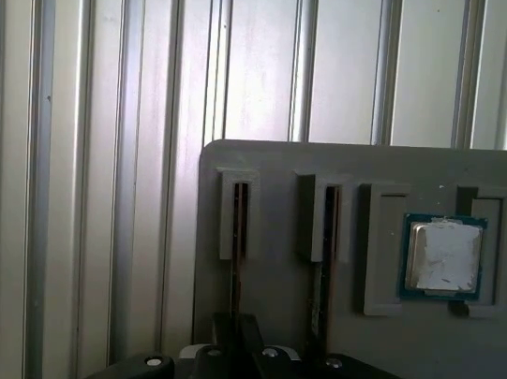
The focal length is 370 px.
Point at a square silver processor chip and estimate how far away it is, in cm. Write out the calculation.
Position in the image: (443, 257)
Edges: (407, 253), (479, 260)
Size in the image = √((479 − 407)² + (260 − 253)²) = 72 px
Actual size ≈ 3.1 cm
Depth = focal length × actual size ÷ size in the image = 370 × 3.1 ÷ 72 = 15.9 cm
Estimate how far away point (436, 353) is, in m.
0.170
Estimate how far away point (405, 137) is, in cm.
17.1
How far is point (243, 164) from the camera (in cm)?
16.2
